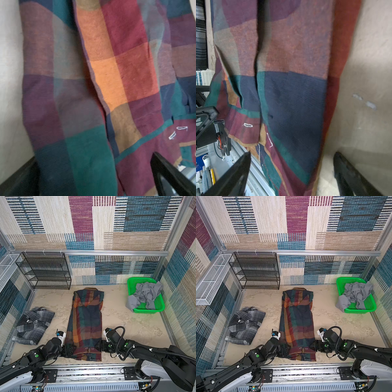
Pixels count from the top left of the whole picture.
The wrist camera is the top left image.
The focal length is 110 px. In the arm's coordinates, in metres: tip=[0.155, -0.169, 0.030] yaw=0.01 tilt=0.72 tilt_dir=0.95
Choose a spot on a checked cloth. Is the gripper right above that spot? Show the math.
Checked cloth: at (117, 76)
Spot straight below the gripper: (86, 148)
Offset right in the image ≈ 0.029 m
Offset up in the image ≈ 0.072 m
Image right, in the arm's axes = (cos(yaw), sin(yaw)) = (cos(0.01), sin(0.01)) = (1.000, 0.010)
Image up, in the arm's axes = (-sin(yaw), cos(yaw)) = (-0.010, 1.000)
Move = offset right * image right + offset up * image up = 0.029 * (1.000, 0.010) + 0.072 * (-0.010, 1.000) = (0.028, 0.072) m
Goal = tip + move = (0.155, -0.169) + (0.028, 0.072) = (0.183, -0.097) m
Distance to move = sqrt(0.028^2 + 0.072^2) = 0.077 m
Lined up (within 0.02 m)? 0.077 >= 0.02, so no
